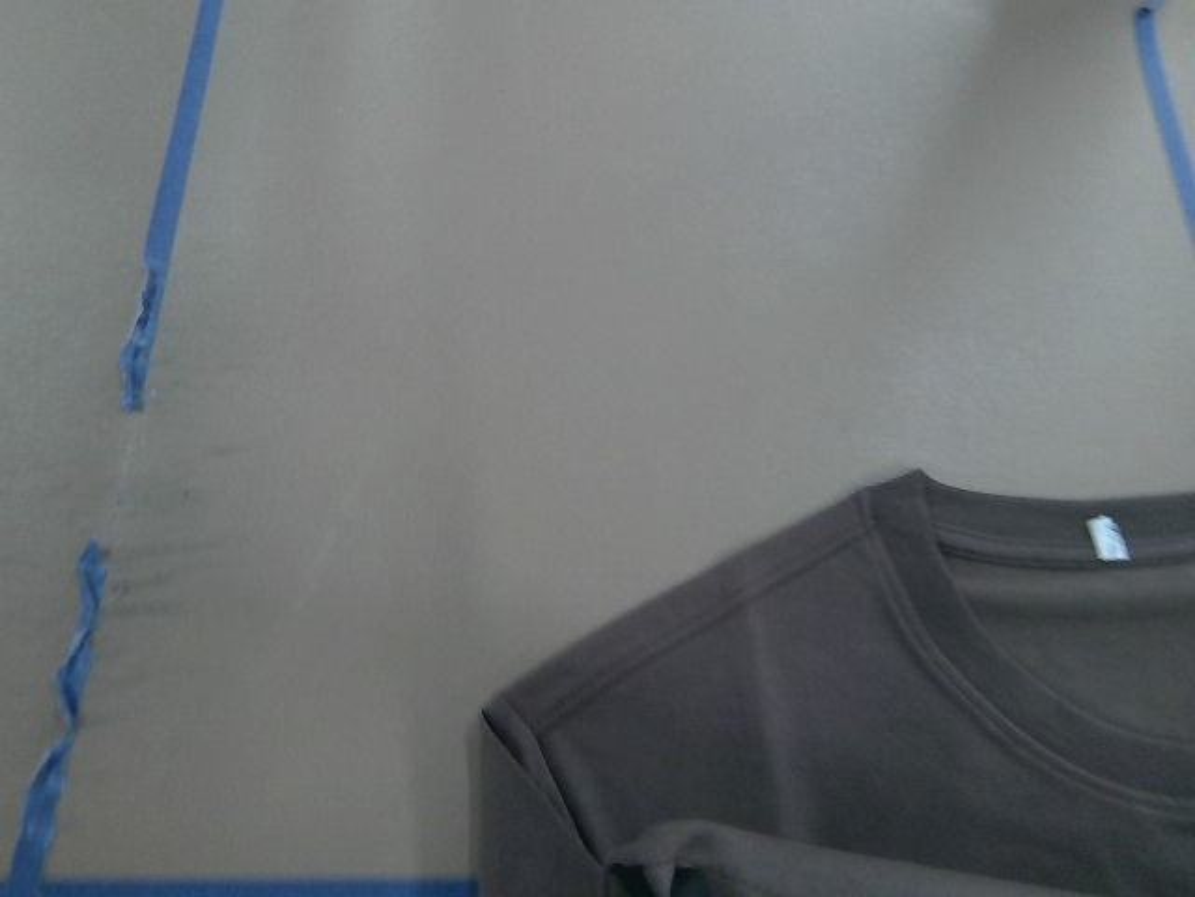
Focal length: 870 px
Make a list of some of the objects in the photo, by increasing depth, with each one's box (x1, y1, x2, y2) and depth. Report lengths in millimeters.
1. blue tape: [4, 542, 106, 897]; 247 mm
2. dark gray t-shirt: [482, 473, 1195, 897]; 272 mm
3. blue tape: [120, 0, 222, 411]; 301 mm
4. blue tape: [1135, 0, 1195, 241]; 366 mm

